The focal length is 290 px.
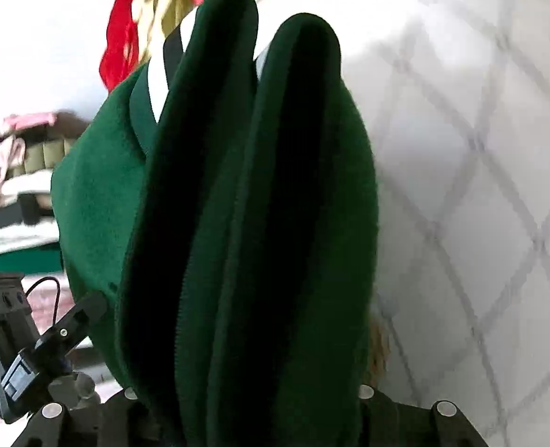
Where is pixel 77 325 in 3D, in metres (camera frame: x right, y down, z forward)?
(-0.199, 0.098, 0.224)

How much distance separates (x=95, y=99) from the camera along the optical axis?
1.36m

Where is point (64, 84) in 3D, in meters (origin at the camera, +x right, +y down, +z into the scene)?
(-1.090, -0.803, 1.094)

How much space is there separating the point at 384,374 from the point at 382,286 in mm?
104

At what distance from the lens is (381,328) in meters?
0.27

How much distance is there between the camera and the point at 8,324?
0.22m

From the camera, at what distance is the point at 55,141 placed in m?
1.33

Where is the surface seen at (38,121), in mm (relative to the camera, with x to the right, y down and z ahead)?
(-1481, -733, 1283)

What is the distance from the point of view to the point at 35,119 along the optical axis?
1258mm

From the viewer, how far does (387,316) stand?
0.27m

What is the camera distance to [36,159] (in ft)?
4.07

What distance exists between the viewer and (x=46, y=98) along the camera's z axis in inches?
44.33

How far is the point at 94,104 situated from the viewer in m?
1.41
